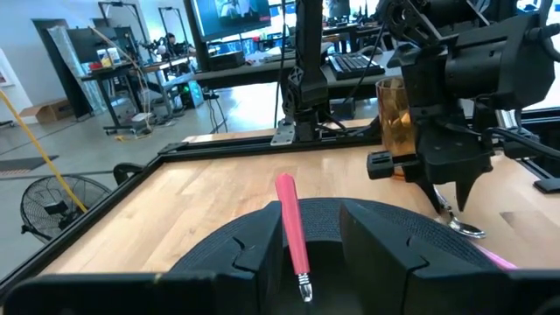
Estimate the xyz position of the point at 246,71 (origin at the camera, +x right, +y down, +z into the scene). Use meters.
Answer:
(-0.131, -0.323, 1.029)

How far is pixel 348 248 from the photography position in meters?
0.094

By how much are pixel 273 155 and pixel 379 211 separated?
0.313 m

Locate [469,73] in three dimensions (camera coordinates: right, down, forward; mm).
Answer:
(173, -81, 260)

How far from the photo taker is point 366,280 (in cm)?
8.1

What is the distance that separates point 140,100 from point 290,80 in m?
4.827

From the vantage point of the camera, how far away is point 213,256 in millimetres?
64

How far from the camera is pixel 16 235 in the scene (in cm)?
214.0

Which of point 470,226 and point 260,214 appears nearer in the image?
point 260,214

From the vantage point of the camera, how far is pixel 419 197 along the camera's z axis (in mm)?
426

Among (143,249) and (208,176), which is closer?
(143,249)

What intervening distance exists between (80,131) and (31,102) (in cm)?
127.2

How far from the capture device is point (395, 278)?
0.208 ft

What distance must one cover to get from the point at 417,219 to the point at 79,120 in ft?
21.021

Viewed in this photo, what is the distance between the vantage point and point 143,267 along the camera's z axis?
0.382 meters

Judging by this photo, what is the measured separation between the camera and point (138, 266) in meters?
0.385

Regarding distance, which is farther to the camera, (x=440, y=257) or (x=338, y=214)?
(x=338, y=214)

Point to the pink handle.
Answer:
(293, 228)
